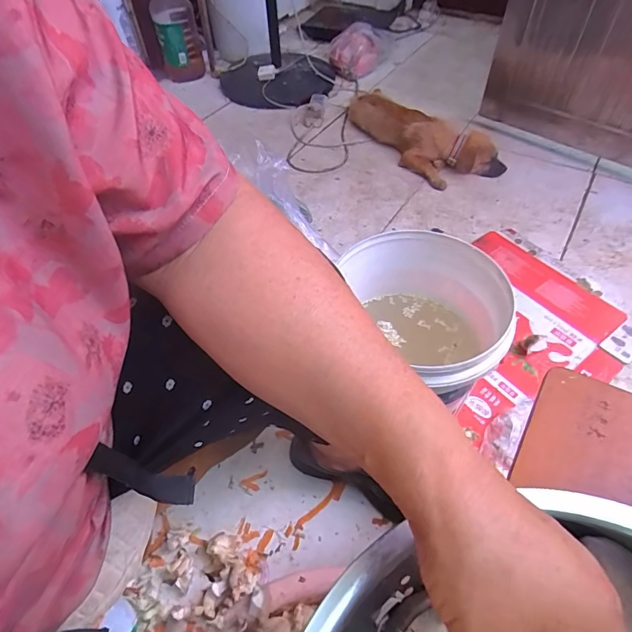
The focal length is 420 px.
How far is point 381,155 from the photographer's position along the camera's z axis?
1.338 meters

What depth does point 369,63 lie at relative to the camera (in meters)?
2.048

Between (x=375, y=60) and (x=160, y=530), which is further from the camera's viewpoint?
(x=375, y=60)

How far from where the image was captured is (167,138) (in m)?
0.208

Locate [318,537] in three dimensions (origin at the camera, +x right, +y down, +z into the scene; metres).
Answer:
(0.003, 0.335, 0.634)

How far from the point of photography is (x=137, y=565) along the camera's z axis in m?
0.464

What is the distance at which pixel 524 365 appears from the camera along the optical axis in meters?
0.803

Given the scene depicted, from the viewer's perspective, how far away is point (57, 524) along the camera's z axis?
9.62 inches

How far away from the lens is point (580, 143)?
122.6cm

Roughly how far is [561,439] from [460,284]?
0.303 meters

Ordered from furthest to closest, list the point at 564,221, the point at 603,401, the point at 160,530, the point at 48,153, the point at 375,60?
1. the point at 375,60
2. the point at 564,221
3. the point at 160,530
4. the point at 603,401
5. the point at 48,153

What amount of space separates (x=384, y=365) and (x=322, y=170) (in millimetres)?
1204

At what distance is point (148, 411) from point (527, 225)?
3.407 feet

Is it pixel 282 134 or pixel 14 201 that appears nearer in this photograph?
pixel 14 201

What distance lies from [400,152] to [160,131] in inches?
47.31

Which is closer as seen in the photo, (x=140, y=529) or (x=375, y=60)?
(x=140, y=529)

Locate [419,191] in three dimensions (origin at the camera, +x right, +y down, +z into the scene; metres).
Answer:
(0.290, -0.351, 1.182)

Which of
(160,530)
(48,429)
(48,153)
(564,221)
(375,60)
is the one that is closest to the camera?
(48,153)

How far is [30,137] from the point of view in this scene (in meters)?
0.154

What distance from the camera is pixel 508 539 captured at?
174mm

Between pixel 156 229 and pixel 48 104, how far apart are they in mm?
74

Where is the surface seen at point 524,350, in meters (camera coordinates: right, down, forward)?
(0.406, 0.067, 0.819)

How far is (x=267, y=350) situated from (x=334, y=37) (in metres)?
2.135
